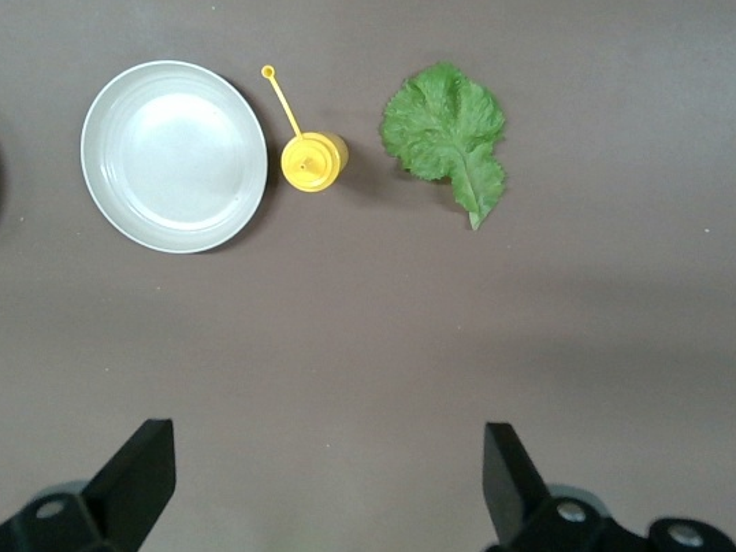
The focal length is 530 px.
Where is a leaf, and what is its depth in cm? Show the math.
Location: (442, 123)
Edges: (400, 89), (504, 180)
Size in the image = √((504 − 400)² + (180 − 89)²) = 138 px
Actual size ≈ 14.3 cm
Distance from the camera = focal length × actual size ÷ size in the image = 530 × 14.3 ÷ 138 = 54.9 cm
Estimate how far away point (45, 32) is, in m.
0.55
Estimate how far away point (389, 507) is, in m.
0.64
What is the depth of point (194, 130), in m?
0.56
